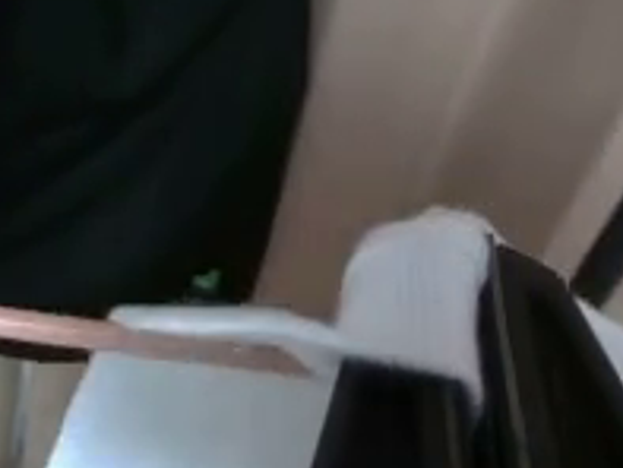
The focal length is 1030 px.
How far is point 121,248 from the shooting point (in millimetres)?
702

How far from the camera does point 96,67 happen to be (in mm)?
616

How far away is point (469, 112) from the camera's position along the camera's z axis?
0.79 meters

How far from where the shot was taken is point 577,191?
71.8 centimetres

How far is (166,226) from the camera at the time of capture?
0.71 m

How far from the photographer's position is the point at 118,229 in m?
0.69

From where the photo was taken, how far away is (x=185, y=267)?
0.76 m

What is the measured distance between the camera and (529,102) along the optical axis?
0.74 metres

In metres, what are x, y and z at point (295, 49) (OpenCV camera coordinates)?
(-0.009, -0.115, 0.664)

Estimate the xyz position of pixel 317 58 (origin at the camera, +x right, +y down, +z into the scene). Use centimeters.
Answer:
(0.5, -12.3, 74.6)

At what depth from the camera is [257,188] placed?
73.8cm

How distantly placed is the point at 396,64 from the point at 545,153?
12.6 cm

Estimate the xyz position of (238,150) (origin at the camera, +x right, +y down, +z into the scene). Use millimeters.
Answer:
(-47, -53, 691)
